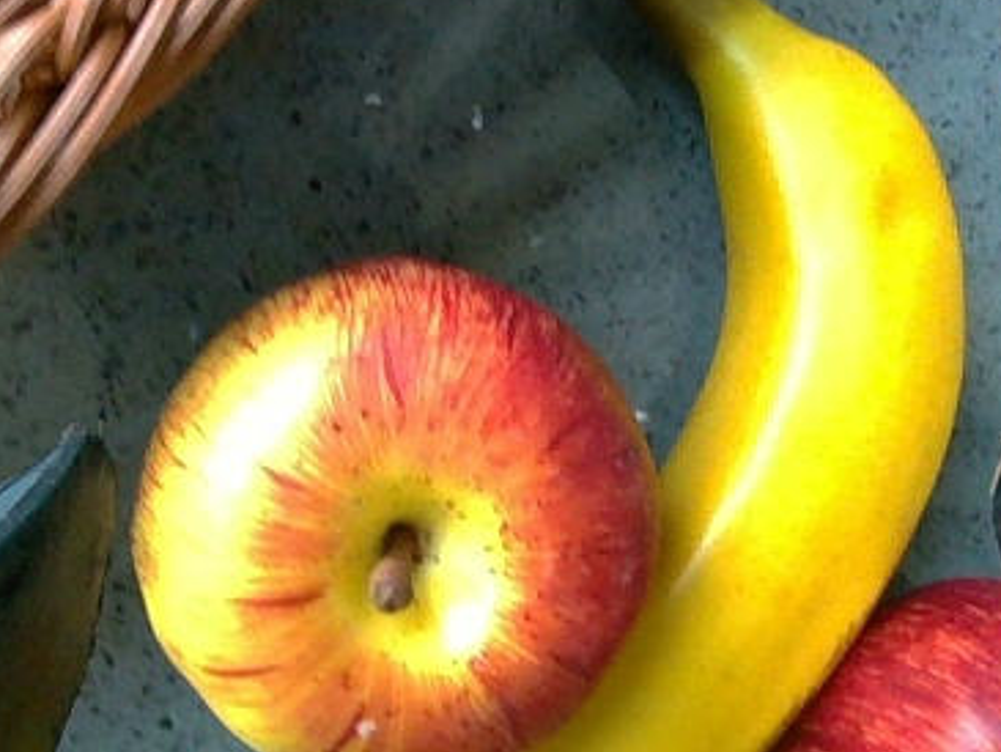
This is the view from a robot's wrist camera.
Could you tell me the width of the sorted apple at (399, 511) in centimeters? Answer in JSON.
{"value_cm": 6.7}
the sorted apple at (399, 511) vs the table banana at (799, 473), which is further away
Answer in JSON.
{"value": "table banana"}
